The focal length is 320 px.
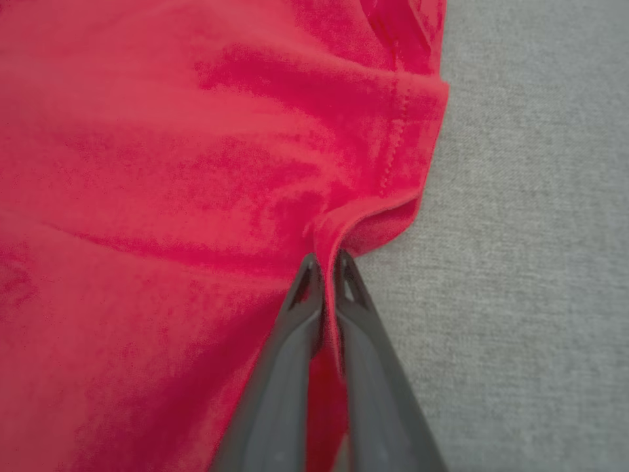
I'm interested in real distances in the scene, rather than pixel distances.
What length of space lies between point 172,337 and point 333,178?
0.227 feet

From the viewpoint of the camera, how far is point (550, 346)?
0.306 ft

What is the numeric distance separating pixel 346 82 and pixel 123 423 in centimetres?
12.6

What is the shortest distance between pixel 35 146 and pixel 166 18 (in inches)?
3.13

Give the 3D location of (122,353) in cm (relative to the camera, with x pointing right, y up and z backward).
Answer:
(-5.3, -3.2, -8.8)

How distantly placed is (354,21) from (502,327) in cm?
13.5

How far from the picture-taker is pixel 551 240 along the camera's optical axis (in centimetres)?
10.7

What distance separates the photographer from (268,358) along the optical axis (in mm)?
65

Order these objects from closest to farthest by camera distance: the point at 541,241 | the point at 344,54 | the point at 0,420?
the point at 0,420 < the point at 541,241 < the point at 344,54

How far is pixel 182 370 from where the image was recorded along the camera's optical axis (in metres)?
0.087

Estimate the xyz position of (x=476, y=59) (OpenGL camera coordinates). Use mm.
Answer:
(74, 81, -146)

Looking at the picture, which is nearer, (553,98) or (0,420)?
(0,420)

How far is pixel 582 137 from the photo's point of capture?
127mm

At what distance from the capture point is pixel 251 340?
9.1 centimetres

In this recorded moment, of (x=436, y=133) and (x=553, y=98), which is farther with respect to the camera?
(x=553, y=98)

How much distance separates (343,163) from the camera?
0.113m

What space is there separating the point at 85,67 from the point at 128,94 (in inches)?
1.14

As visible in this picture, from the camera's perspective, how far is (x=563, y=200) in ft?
0.372

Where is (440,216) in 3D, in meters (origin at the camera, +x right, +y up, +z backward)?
(0.043, 0.007, -0.110)

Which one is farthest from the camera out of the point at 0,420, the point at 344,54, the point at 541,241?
the point at 344,54

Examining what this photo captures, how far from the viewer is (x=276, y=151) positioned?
11.1cm

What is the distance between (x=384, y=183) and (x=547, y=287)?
6.1 cm

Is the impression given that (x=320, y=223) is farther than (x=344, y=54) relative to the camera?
No
